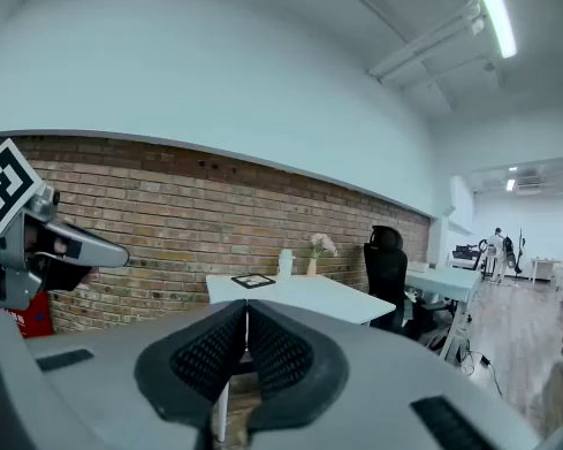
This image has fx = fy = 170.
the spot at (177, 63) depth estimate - 60.1 centimeters
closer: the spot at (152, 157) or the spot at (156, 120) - The spot at (156, 120)
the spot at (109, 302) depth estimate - 63.5 centimeters
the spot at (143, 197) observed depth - 71.6 centimeters
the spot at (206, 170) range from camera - 87.2 centimeters
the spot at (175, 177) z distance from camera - 79.2 centimeters
